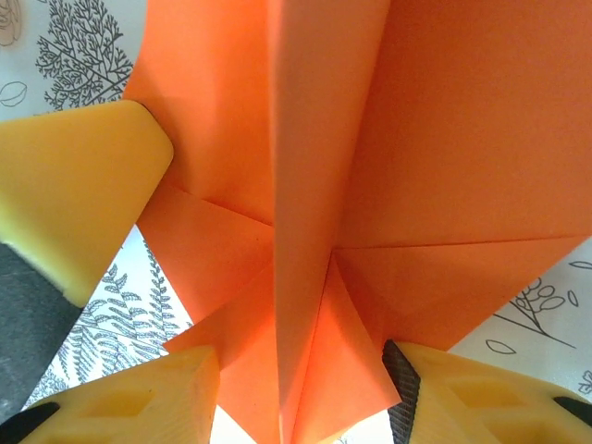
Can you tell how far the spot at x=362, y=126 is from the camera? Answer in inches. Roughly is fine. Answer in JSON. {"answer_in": 3}
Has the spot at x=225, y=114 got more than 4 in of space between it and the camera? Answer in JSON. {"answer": false}
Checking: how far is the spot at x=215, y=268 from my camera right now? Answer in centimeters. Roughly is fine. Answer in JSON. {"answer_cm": 10}
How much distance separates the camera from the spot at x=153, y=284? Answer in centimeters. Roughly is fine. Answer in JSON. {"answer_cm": 14}
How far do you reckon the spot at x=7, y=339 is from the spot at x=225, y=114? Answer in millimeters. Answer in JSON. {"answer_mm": 61}
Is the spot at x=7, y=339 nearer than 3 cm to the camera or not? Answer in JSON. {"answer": false}
